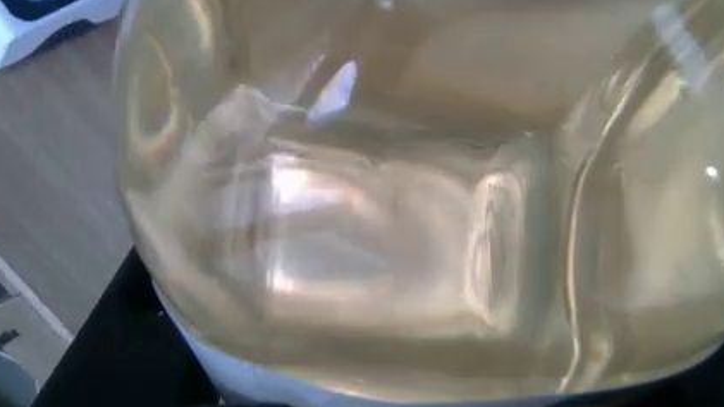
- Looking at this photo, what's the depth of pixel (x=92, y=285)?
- About 397 mm.
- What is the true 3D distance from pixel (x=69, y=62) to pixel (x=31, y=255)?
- About 147 mm.
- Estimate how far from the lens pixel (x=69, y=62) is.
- About 409 mm.
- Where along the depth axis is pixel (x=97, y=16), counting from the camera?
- About 398 mm.
